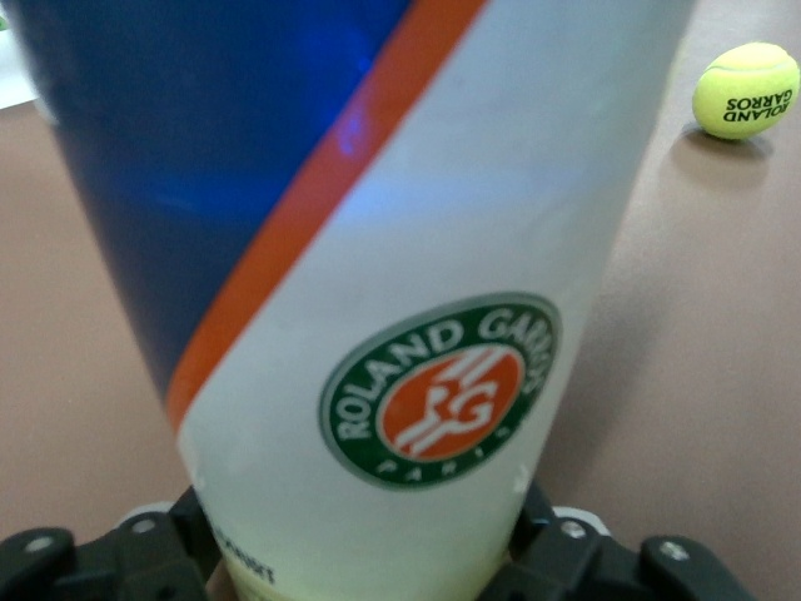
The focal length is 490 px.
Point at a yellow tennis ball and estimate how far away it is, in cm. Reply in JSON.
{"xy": [747, 92], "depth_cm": 34.9}
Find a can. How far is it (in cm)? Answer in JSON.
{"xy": [377, 314], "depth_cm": 6.4}
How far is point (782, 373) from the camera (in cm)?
21.6
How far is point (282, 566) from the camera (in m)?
0.10
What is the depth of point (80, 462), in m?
0.17
